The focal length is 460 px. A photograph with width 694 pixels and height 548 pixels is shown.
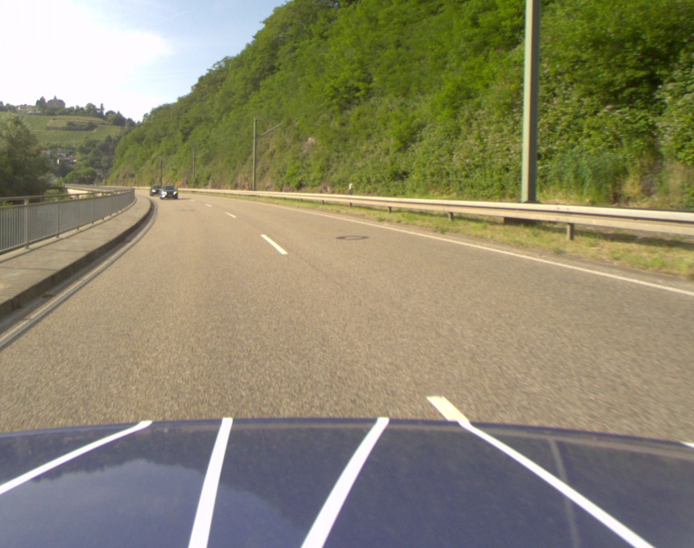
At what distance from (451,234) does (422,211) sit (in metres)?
3.62

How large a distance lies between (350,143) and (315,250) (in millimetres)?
32962

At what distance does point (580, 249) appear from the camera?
9.25 meters

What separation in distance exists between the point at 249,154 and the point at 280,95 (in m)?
11.2

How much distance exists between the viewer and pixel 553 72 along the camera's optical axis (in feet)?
70.7

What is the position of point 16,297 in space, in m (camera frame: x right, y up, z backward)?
(-4.77, -0.43, -5.93)

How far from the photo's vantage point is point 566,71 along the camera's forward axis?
21.2 meters

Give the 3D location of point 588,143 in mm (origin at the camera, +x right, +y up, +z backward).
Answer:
(9022, 5249, -20253)

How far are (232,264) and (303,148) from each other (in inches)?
1898

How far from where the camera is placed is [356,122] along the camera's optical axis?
136 ft

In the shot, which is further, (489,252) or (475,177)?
(475,177)

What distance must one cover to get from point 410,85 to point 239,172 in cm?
4220

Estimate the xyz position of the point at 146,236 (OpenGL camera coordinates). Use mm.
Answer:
(-6798, 1134, -14680)

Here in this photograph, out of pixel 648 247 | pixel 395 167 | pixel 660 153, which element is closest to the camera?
pixel 648 247

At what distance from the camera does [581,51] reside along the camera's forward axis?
61.8 ft

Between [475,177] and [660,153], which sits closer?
[660,153]

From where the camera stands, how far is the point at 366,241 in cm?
1230

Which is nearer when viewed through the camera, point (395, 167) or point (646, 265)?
point (646, 265)

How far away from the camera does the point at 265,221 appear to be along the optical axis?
739 inches

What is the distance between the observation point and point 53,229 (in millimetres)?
10743

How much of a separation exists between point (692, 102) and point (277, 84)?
58139 mm

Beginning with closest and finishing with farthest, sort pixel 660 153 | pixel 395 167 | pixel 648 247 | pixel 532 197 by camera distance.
pixel 648 247, pixel 532 197, pixel 660 153, pixel 395 167

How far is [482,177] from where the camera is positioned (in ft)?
82.7
